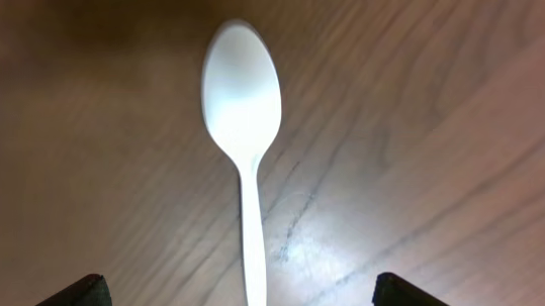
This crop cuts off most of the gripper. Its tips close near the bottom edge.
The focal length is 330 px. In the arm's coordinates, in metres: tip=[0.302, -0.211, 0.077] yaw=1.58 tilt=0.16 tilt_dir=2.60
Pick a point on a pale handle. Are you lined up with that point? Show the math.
Pale handle: pixel (251, 211)
Where the gripper would land: (223, 199)
Offset right in the image: about 0.015 m
Offset up in the image: about -0.007 m
Image right, in the arm's axes = (cos(yaw), sin(yaw)) = (cos(1.58), sin(1.58)) = (-0.009, 1.000)
Image up, in the arm's axes = (-sin(yaw), cos(yaw)) = (-1.000, -0.009)
Move = offset right * image right + offset up * image up = 0.015 * (-0.009, 1.000) + (-0.007) * (-1.000, -0.009) = (0.007, 0.015) m
Target = tip + move = (0.302, -0.211) + (0.007, 0.015) = (0.309, -0.196) m
Distance to move = sqrt(0.007^2 + 0.015^2) = 0.017 m
Lined up (within 0.02 m)? 0.017 < 0.02, so yes
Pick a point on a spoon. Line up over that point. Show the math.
Spoon: pixel (242, 96)
Where the gripper would land: (223, 199)
Offset right in the image: about 0.009 m
Offset up in the image: about 0.054 m
Image right, in the arm's axes = (cos(yaw), sin(yaw)) = (cos(1.58), sin(1.58)) = (-0.009, 1.000)
Image up, in the arm's axes = (-sin(yaw), cos(yaw)) = (-1.000, -0.009)
Move = offset right * image right + offset up * image up = 0.009 * (-0.009, 1.000) + 0.054 * (-1.000, -0.009) = (-0.054, 0.009) m
Target = tip + move = (0.302, -0.211) + (-0.054, 0.009) = (0.248, -0.202) m
Distance to move = sqrt((-0.054)^2 + 0.009^2) = 0.055 m
Lined up to begin with (within 0.02 m)? 0.055 >= 0.02, so no
